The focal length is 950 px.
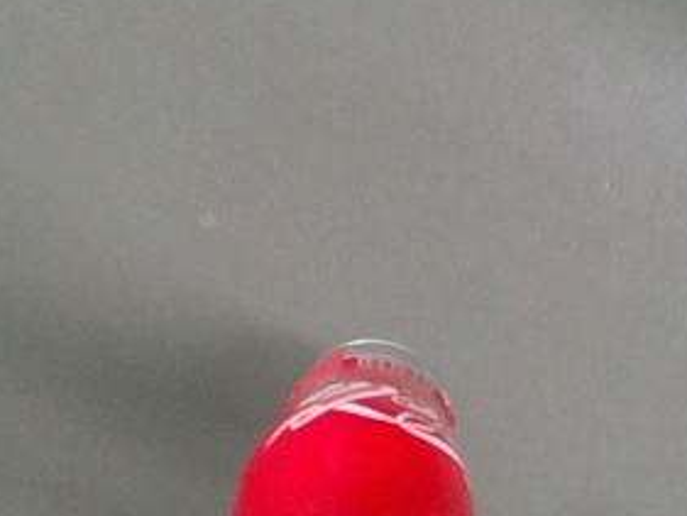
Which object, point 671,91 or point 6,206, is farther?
point 6,206

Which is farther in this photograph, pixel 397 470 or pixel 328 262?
pixel 328 262

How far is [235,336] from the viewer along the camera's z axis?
0.468m

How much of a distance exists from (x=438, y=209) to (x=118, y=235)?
159 millimetres

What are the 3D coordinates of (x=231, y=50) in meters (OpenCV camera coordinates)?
(-0.054, -0.100, 0.461)

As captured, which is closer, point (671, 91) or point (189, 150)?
point (671, 91)

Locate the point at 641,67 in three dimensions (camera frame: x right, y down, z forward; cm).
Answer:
(14.0, -8.9, 43.8)

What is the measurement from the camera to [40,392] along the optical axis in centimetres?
48.2

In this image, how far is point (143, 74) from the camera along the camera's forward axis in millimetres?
467

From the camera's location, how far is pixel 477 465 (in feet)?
1.499

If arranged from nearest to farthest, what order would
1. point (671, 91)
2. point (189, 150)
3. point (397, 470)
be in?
point (397, 470) → point (671, 91) → point (189, 150)

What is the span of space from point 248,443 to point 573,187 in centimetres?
20.3

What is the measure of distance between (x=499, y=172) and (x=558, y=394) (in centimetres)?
11.1

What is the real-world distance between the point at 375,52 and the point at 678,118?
0.146 metres

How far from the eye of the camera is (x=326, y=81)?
45.6 centimetres

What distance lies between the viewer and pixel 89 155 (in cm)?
47.3

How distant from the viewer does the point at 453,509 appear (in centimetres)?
15.2

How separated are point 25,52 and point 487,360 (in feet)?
0.897

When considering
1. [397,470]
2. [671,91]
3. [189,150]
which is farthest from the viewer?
[189,150]

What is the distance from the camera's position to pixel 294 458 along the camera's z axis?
6.06 inches

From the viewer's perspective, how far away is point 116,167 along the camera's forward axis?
471mm

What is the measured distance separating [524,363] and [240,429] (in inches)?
5.66

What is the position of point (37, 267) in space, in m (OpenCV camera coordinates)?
(-0.153, 0.005, 0.479)
